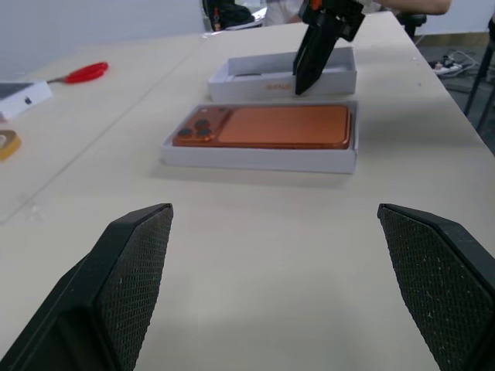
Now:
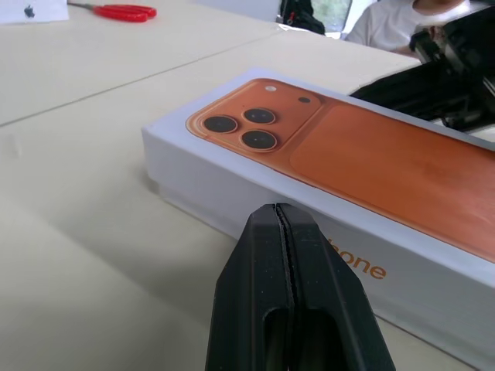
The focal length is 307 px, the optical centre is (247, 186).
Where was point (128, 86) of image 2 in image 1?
[117, 122]
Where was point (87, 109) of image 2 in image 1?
[101, 142]
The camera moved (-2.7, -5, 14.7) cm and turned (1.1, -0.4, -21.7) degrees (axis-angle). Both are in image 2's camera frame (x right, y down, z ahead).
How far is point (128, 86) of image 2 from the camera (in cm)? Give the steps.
In image 1: (117, 122)
Lens distortion: small
Corrected for the turn = (117, 122) rotated by (-1.1, 0.4, 21.7) degrees = (152, 85)
Shift in x = 152 - 128 = 24 px
Pixels from centre = 152 - 247 = -95 px
Depth = (focal length × move right - pixels from centre × move ahead) / shift = (307 × (-2.7) - (-95) × 14.7) / 24 = (-828.9 - (-1396.5)) / 24 = 567.6 / 24 = 23.7 cm
